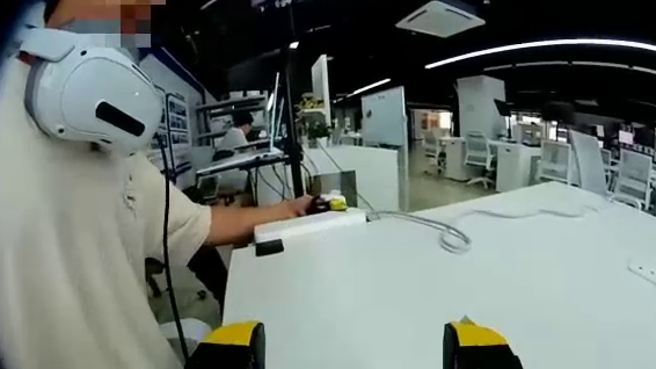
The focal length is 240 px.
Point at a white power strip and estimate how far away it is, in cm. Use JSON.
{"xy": [333, 219], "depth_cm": 48.1}
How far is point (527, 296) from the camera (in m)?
0.23
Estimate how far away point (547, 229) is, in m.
0.39
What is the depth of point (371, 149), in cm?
207.8
